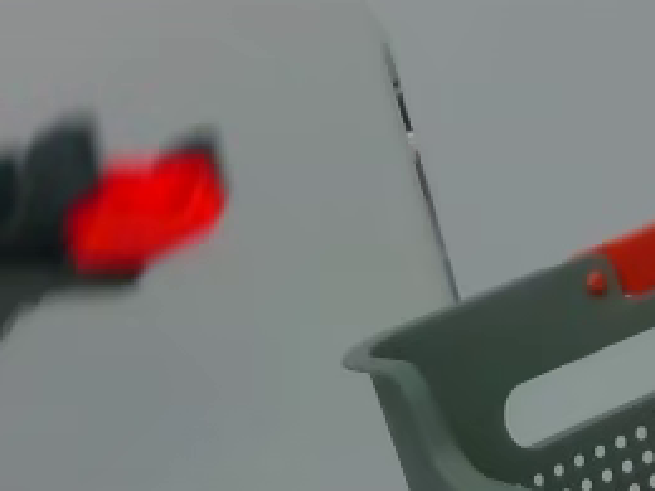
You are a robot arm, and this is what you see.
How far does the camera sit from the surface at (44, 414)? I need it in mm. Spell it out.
Eight hundred seventy-three millimetres
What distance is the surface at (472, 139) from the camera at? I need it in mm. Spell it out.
Nine hundred fourteen millimetres
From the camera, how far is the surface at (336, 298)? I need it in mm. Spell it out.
Nine hundred thirty-one millimetres
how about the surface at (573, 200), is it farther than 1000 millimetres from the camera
No
